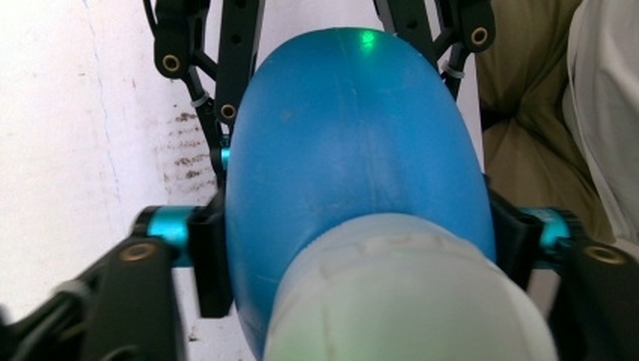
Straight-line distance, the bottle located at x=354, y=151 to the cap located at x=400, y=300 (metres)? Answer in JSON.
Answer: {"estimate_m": 0.03}
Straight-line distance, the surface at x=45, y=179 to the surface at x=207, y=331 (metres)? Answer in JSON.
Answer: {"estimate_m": 0.18}
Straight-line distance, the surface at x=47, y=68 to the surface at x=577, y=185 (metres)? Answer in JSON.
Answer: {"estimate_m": 0.54}
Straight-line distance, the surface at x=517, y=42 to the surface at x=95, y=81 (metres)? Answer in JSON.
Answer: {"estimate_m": 0.44}
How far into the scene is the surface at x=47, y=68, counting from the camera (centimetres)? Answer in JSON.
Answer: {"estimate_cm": 25}
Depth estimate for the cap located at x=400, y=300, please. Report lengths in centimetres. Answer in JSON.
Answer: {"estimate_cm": 5}
